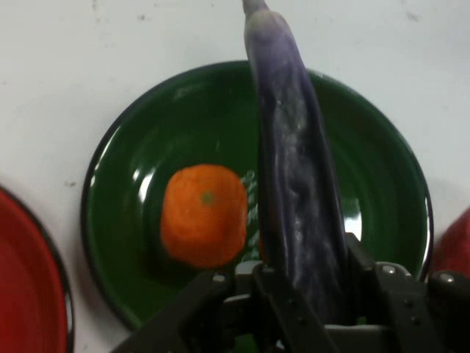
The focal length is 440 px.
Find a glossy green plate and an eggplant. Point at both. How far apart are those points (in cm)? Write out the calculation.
Glossy green plate: pixel (198, 117), depth ≈ 33.1 cm
Eggplant: pixel (299, 205), depth ≈ 16.3 cm
Offset across the image ≈ 7.5 cm
Depth offset = 33.1 - 16.3 = 16.8 cm
Distance = √(offset across the image² + depth offset²) = √(7.5² + 16.8²) = 18.4 cm
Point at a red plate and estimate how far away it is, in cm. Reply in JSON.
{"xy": [37, 320], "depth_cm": 25.9}
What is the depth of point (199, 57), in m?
0.369
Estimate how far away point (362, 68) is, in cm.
37.1
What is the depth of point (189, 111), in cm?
32.8
